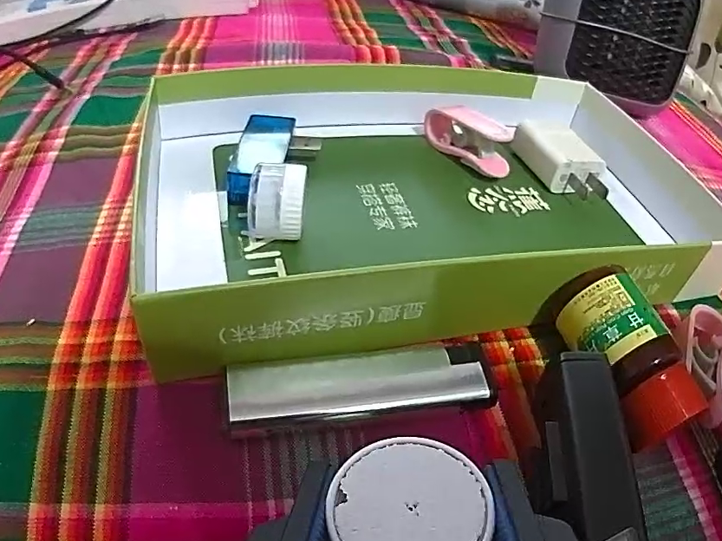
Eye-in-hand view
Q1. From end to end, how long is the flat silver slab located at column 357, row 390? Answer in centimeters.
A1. roughly 7.3 centimeters

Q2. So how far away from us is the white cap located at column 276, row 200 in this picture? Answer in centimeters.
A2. roughly 16.9 centimeters

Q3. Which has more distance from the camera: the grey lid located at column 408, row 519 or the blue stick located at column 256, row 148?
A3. the blue stick

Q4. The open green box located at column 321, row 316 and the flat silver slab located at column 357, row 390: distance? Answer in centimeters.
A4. roughly 2.3 centimeters

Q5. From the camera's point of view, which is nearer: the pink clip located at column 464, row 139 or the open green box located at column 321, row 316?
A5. the open green box

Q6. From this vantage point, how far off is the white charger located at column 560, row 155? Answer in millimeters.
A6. roughly 236 millimeters

